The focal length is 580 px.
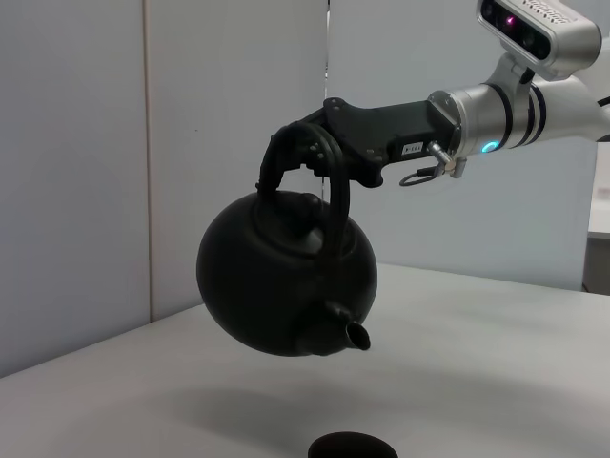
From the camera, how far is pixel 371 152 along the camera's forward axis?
1.258 feet

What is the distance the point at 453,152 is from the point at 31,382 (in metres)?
0.389

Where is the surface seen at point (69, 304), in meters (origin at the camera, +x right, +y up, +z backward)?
(-0.216, -0.069, -0.550)

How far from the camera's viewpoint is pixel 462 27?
2.792 feet

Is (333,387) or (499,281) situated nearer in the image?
(333,387)

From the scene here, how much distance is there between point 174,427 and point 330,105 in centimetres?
25.2

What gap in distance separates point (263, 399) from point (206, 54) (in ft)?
1.354

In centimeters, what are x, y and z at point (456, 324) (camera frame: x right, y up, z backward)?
(17.8, -10.6, -65.9)

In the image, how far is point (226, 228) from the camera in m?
0.369

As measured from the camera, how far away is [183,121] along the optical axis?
660 mm

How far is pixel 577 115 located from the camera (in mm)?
459

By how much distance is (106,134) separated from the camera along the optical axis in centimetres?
56.6

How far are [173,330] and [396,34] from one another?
0.571 meters

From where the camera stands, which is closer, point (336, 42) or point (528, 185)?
point (528, 185)

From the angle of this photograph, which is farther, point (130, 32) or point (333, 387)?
point (130, 32)

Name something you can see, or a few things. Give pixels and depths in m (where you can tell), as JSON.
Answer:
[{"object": "teacup", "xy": [350, 447]}, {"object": "teapot", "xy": [285, 285], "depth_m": 0.346}, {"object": "handle", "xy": [338, 196], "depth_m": 0.346}]

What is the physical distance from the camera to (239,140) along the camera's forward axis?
76.0 centimetres

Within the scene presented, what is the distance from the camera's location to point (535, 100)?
1.439 ft
